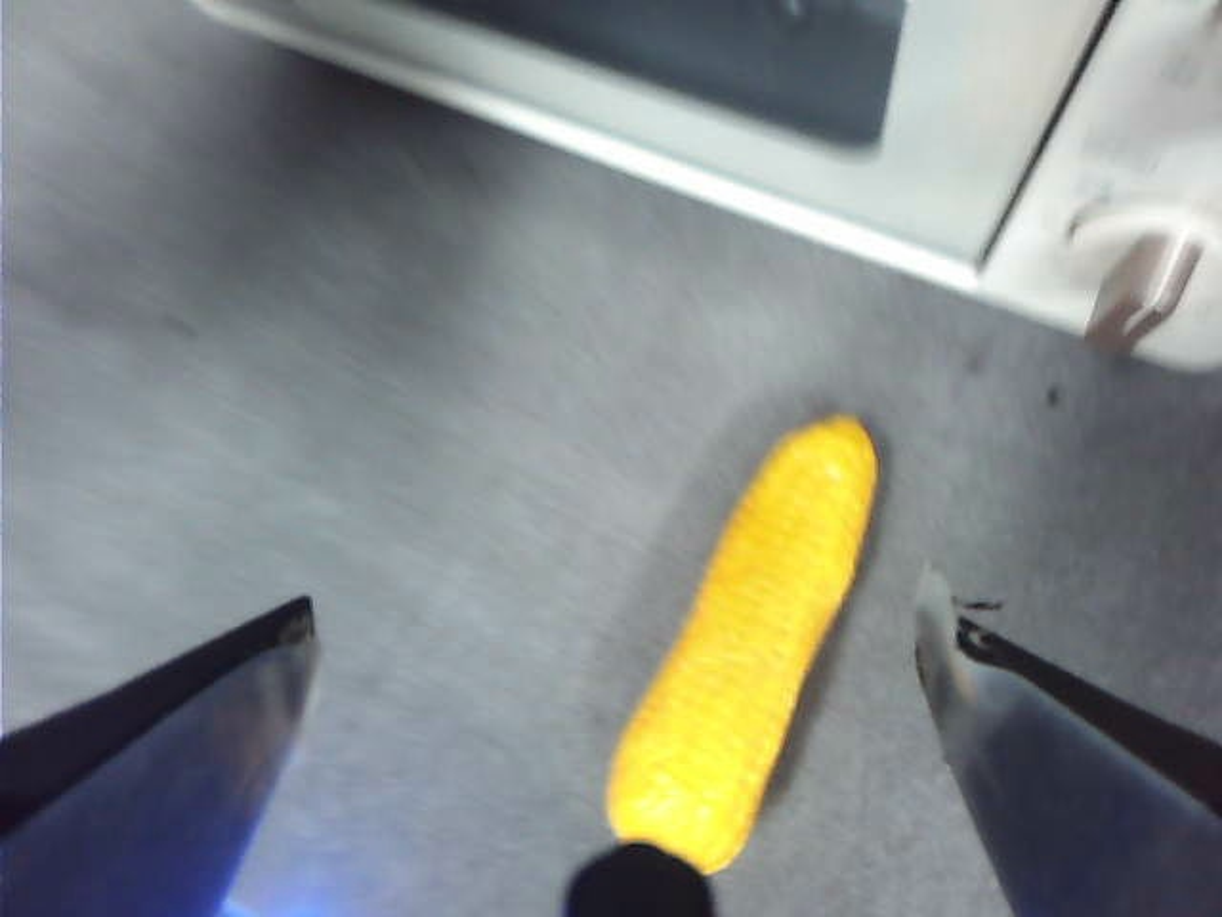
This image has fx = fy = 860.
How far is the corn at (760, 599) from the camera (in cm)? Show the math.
Real span: about 12.7 cm
Edge pixels: (661, 846), (834, 417)
Apparent span = sqrt((834 - 661)^2 + (846 - 417)^2) = 463 px
Distance = focal length * real span / apparent span = 860 * 12.7 / 463 = 23.6 cm
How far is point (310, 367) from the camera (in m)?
0.306
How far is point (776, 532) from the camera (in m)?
0.242
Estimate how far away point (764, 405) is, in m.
0.277
